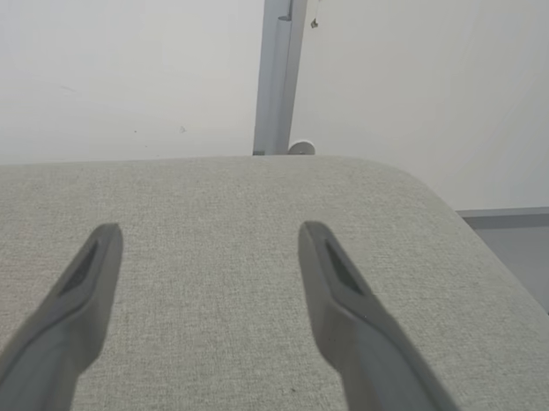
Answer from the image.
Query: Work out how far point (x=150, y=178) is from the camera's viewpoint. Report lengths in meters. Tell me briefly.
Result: The camera is separated from point (x=150, y=178) by 0.382 m.
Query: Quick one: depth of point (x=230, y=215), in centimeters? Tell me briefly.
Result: The z-distance from the camera to point (x=230, y=215) is 35.0 cm.
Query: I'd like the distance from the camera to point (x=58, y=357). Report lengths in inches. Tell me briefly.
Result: From the viewpoint of this photo, point (x=58, y=357) is 2.6 in away.
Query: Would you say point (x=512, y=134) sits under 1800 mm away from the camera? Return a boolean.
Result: true
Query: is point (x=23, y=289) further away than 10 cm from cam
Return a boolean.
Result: true
